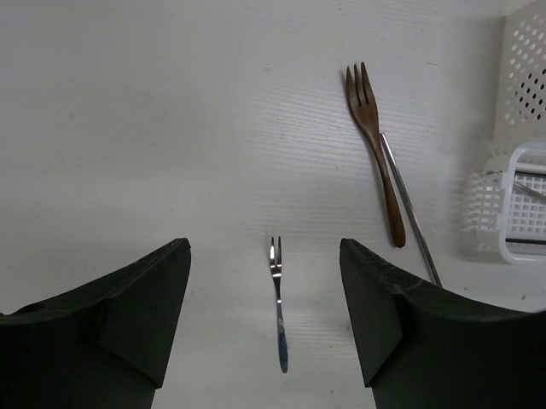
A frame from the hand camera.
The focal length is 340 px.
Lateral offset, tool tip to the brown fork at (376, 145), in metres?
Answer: 0.094m right
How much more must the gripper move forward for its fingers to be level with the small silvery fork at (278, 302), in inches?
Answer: 1.5in
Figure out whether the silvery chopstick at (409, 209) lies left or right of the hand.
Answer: right
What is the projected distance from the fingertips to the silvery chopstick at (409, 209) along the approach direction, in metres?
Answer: 0.110m
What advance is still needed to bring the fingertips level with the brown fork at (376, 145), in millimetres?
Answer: 144mm
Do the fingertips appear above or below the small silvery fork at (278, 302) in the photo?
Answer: above
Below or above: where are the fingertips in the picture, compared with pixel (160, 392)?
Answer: above
